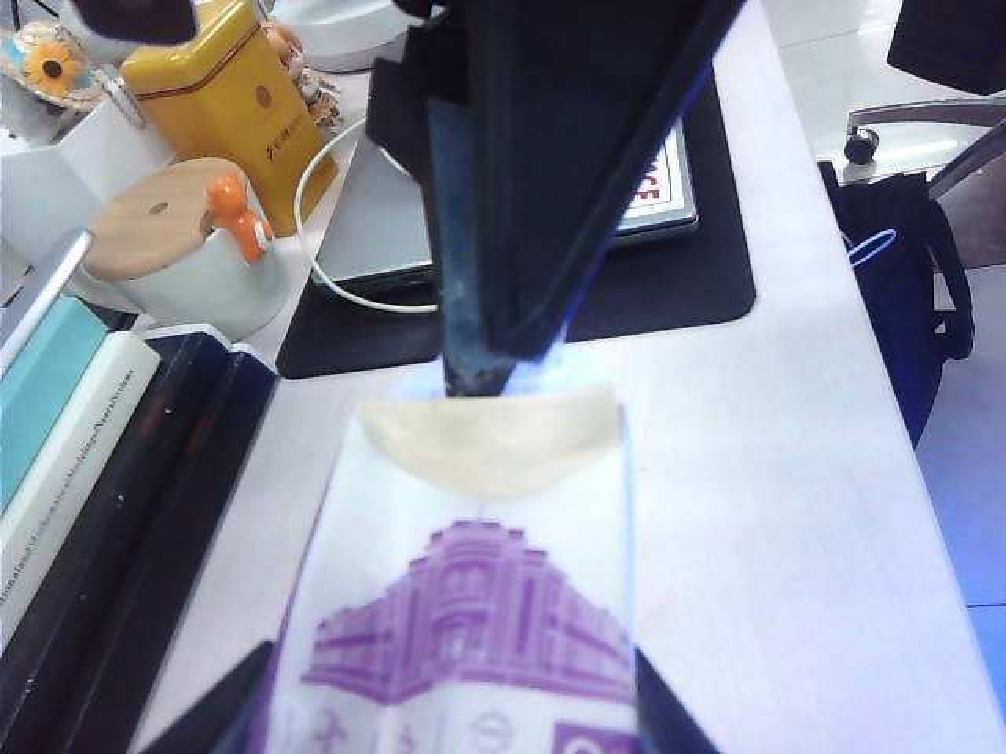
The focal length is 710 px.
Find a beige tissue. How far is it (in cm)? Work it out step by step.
Location: (489, 442)
Edges: (381, 452), (620, 438)
Span in the image = √((620 − 381)² + (452 − 438)²) = 239 px
Actual span ≈ 3.9 cm
Depth = focal length × actual span / span in the image = 710 × 3.9 / 239 = 11.6 cm
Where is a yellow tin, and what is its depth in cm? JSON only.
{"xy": [222, 95], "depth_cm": 44.4}
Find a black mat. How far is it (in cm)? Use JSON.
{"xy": [692, 283], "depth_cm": 36.8}
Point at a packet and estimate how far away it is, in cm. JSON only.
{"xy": [473, 630], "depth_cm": 8.9}
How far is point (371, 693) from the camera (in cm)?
8.6
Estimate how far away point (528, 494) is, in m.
0.105
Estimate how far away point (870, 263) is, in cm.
78.5
